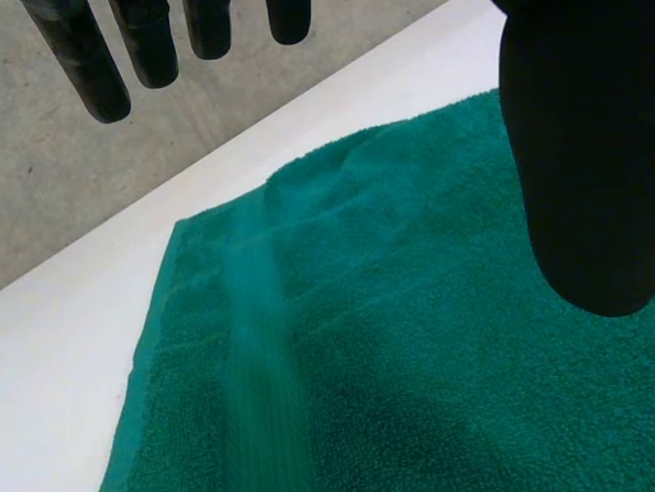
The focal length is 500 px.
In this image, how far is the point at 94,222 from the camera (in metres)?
0.623

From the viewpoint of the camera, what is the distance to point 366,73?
670 mm

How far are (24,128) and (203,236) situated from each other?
1.005ft

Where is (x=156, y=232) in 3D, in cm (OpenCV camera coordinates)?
(-17.4, -1.4, 49.8)

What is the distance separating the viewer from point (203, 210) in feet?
1.574

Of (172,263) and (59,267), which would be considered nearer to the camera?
(172,263)

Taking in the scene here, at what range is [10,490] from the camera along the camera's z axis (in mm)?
262

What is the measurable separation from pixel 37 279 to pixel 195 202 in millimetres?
206

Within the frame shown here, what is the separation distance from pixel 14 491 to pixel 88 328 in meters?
0.140

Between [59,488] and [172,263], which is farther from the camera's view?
[172,263]

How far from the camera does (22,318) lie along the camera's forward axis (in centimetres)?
46.6

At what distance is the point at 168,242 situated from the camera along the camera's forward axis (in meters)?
0.453

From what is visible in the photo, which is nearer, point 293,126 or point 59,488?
point 59,488

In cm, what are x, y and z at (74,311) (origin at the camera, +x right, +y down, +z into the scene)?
(-21.7, 5.6, 41.9)

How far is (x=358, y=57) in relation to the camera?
77.8 cm

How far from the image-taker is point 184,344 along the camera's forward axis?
0.293 meters

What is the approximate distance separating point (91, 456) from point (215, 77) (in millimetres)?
531

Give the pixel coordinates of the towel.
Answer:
[404,407]
